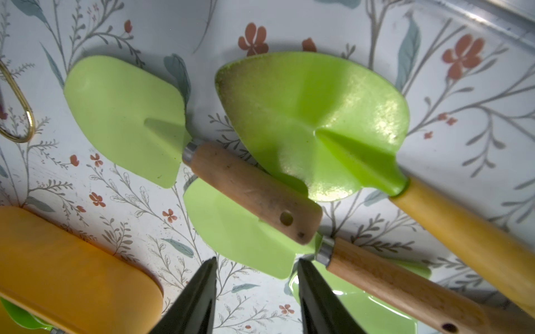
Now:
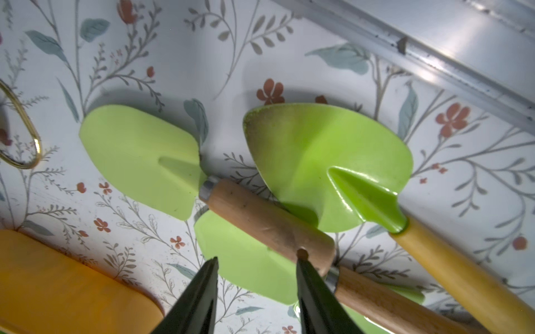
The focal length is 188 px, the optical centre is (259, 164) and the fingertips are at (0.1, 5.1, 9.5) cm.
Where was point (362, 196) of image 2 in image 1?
[355, 158]
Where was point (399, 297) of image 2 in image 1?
[401, 269]
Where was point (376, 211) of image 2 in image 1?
[372, 174]
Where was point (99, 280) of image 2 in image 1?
[100, 256]
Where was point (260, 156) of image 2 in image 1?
[238, 119]
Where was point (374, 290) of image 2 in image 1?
[373, 261]
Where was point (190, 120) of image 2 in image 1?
[171, 78]
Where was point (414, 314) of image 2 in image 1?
[417, 285]
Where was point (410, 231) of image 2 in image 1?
[411, 191]
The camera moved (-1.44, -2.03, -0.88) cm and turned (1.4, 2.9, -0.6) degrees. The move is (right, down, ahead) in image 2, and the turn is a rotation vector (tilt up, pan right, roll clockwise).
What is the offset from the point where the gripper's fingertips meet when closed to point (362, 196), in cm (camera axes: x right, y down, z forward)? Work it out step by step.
In image 1: (355, 158)
Lens distortion: small
Without the rotation = (355, 158) rotated by (-1.4, -2.9, 0.6) degrees = (343, 164)
Parallax in y = 164 - 196 = -32 px
Pixels from centre = 164 - 164 = 0 px
Depth = (focal length * move down - pixels from centre * move ahead) / parallax = (188 * (-2.03) - 0 * (-0.88)) / (-32) = (-381.64 - 0) / (-32) = -381.64 / (-32) = 11.9 cm
Right of the camera = (x - centre x) * depth / focal length = (362 - 259) * 11.9 / 188 = 6.5 cm
Down from the camera = (y - centre y) * depth / focal length = (196 - 164) * 11.9 / 188 = 2.0 cm
From the fingertips = (right, down, depth) - fingertips = (6.5, 2.0, 11.9) - (0.1, 5.1, 9.5) = (6.4, -3.1, 2.4) cm
Would closing now pinch that exact spot? no
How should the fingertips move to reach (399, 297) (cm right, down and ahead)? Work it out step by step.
In image 1: (401, 269)
Lens distortion: small, but non-square pixels can throw off triangulation
Depth by eye ≈ 12.9 cm
Right of the camera ≈ 9.7 cm
Down from the camera ≈ 8.6 cm
From the fingertips = (right, down, depth) - fingertips = (9.7, 8.6, 12.9) - (0.1, 5.1, 9.5) = (9.6, 3.5, 3.4) cm
Would closing now pinch that exact spot? no
